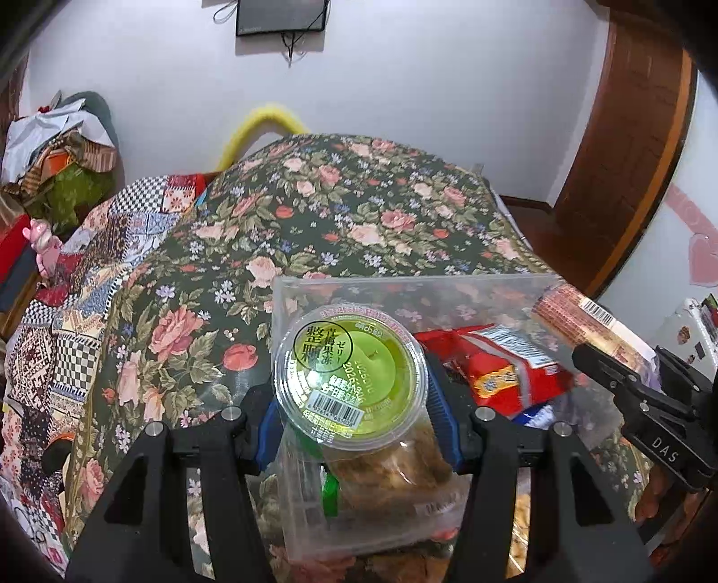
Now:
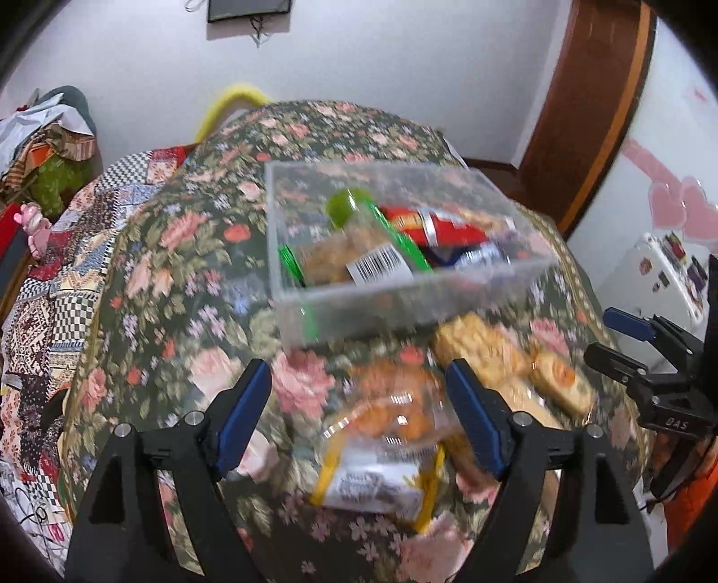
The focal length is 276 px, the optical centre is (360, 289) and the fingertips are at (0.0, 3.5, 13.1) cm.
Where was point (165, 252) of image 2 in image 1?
[154, 363]
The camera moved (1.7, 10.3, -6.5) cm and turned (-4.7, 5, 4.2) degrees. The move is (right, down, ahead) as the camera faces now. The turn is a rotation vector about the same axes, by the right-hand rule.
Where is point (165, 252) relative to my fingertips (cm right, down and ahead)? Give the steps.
Same point in image 1: (154, 363)
Lens distortion: too large to triangulate
Estimated depth ≈ 24.0 cm
Right of the camera ≈ -20.8 cm
Down from the camera ≈ -4.0 cm
Offset = (right, down, depth) - fingertips = (-20.8, -4.0, 24.0) - (0.0, 3.5, 13.1) = (-20.8, -7.5, 10.9) cm
If I closed now, would that point be between the fingertips? no
